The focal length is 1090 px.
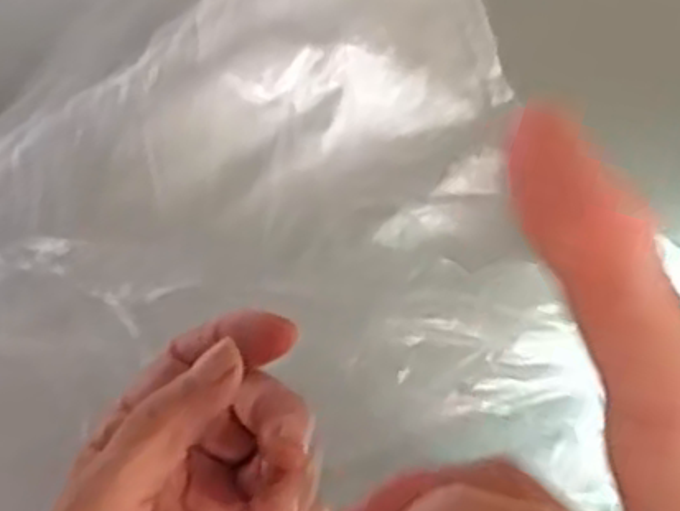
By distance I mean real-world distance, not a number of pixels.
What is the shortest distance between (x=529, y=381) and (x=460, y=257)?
0.262ft

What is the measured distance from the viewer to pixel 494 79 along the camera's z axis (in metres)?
0.66

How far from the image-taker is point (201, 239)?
1.673ft

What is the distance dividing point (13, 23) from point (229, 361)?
16.23 inches

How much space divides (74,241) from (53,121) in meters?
0.07

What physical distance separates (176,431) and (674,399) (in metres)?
0.17

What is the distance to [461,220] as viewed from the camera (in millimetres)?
564

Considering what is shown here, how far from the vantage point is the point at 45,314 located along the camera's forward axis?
49.1cm

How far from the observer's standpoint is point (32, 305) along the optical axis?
0.49m

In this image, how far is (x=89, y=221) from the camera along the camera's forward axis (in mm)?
519

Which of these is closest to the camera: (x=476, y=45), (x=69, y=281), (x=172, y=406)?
(x=172, y=406)

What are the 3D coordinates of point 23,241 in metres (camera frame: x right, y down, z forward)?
(-0.150, -0.006, 0.523)

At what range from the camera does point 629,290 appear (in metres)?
0.13

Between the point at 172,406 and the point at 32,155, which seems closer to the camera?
the point at 172,406

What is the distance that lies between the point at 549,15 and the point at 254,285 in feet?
4.53

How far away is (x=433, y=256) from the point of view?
0.54 meters

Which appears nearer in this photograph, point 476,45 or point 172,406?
point 172,406

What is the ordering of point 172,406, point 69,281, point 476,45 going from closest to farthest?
point 172,406, point 69,281, point 476,45

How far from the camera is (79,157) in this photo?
1.757 ft

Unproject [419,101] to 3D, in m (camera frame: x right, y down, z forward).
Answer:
(0.044, -0.086, 0.619)

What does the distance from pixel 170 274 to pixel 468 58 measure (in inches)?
10.12

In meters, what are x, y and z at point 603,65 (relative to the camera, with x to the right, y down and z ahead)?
(0.384, -0.275, 1.606)
